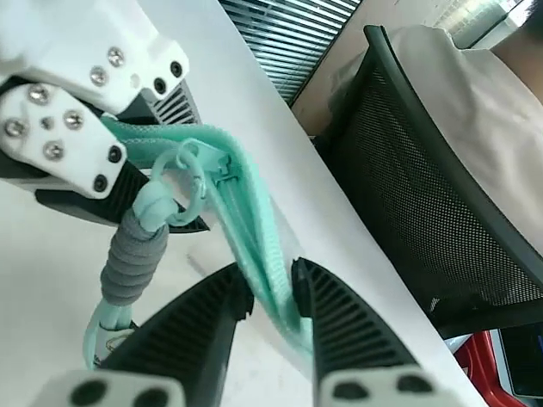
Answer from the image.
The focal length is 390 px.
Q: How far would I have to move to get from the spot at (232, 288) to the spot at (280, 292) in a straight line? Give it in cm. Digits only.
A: 1.4
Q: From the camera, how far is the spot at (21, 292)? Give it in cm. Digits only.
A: 25.1
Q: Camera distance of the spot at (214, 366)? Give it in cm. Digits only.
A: 9.2
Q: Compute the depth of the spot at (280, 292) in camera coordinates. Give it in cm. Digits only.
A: 11.6
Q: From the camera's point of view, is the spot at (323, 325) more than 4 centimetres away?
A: Yep
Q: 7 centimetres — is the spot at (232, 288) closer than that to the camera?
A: Nope
